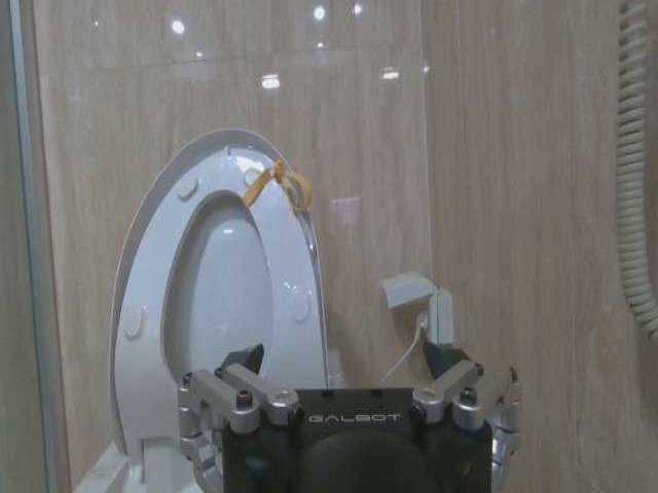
<question>The spot at [523, 259] closer than the lid at [144, 268]? (Y/N)</question>
<answer>Y.</answer>
<question>Tell me how far it is between the spot at [331, 79] and the lid at [144, 268]. (Unit: mm) Reply in plain English.</question>
<answer>The straight-line distance between the spot at [331, 79] and the lid at [144, 268] is 594 millimeters.</answer>
<question>the camera and the spot at [159, 211] more than 960 millimeters apart? (Y/N)</question>
<answer>N.</answer>
<question>Taking depth into account, what's the distance between the spot at [514, 299] and the spot at [159, 211]? (Unit: mm) Reply in plain English.</question>
<answer>The segment joining the spot at [514, 299] and the spot at [159, 211] has a length of 628 millimeters.</answer>
<question>Say whether the spot at [230, 345] is located less than 400 millimeters from the camera that shot this. (Y/N)</question>
<answer>N.</answer>
<question>The spot at [17, 249] is how far from the camera? (Unit: mm) Reply in plain English.</question>
<answer>Seen from the camera, the spot at [17, 249] lies at a depth of 870 millimeters.</answer>
<question>Checking: how far is the spot at [514, 299] from my camera right now? (Unit: mm) Reply in plain English.</question>
<answer>The depth of the spot at [514, 299] is 514 millimeters.</answer>
